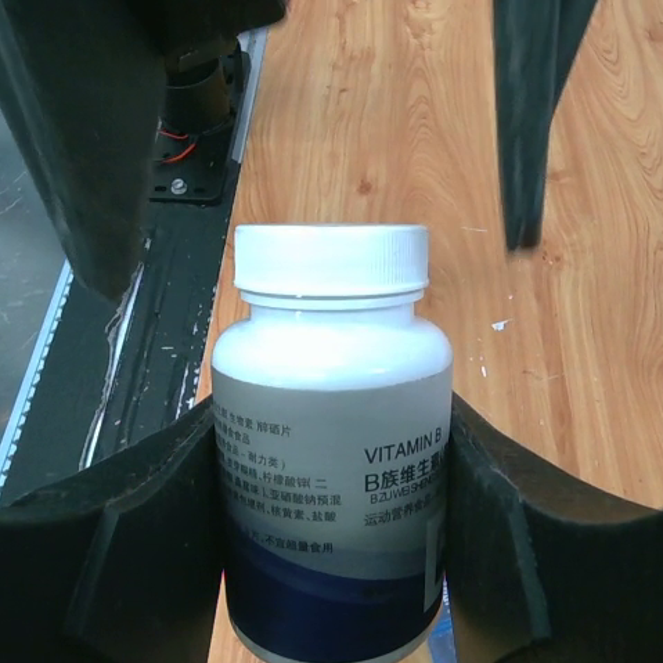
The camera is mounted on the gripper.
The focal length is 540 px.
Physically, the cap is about 0.036 m in length.
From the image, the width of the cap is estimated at 0.012 m.
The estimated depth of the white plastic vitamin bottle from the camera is 0.091 m.
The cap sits 0.093 m from the camera.
